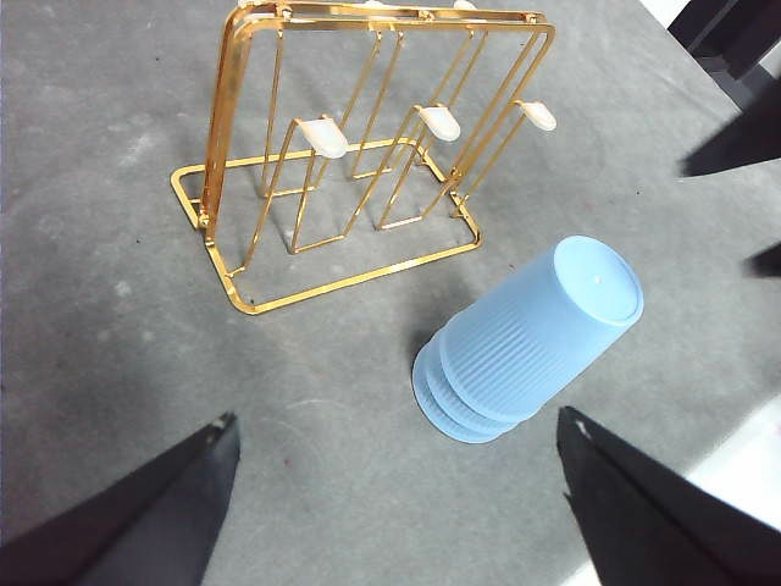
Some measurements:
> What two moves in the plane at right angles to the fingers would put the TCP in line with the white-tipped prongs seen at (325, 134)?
About 3.8cm left and 4.9cm up.
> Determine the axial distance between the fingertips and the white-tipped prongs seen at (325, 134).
That'd be 17.7cm.
